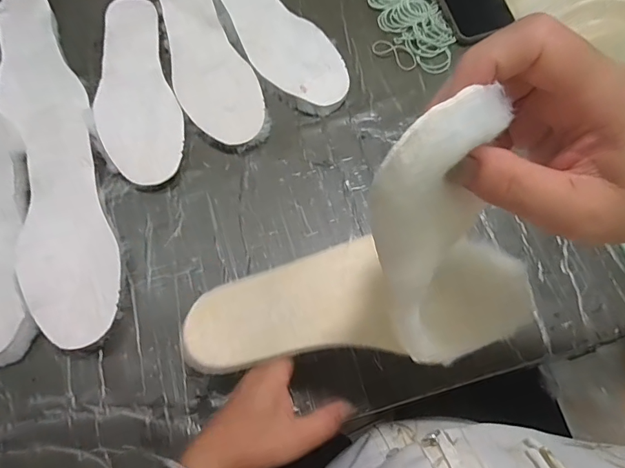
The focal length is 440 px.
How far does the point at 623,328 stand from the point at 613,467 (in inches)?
9.49

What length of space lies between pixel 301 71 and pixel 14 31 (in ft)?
1.185

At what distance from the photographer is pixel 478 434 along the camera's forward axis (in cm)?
27.5

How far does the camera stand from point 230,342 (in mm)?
335

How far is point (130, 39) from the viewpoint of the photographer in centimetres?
54.2

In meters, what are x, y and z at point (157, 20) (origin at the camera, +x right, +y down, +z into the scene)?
(-0.197, -0.270, 0.557)

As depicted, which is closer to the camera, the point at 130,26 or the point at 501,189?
the point at 501,189

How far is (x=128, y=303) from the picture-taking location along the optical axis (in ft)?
1.430

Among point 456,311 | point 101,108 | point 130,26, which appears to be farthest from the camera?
point 130,26

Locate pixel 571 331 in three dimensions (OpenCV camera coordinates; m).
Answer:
(0.247, 0.094, 0.417)

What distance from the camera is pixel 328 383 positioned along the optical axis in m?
0.403

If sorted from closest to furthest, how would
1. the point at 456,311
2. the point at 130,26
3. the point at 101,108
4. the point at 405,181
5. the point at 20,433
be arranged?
the point at 405,181
the point at 456,311
the point at 20,433
the point at 101,108
the point at 130,26

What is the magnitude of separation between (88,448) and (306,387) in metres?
0.198

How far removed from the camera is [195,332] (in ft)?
1.128

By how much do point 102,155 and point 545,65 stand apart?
1.498ft

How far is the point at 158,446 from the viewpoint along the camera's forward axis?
15.25 inches

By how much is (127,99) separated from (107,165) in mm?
82

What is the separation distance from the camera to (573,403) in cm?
95.0

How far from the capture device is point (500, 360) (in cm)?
41.0

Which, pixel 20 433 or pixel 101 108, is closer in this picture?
pixel 20 433

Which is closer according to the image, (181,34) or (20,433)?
(20,433)

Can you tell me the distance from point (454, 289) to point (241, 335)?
162mm

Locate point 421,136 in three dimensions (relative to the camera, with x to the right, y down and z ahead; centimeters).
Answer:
(3.7, -3.3, 15.0)
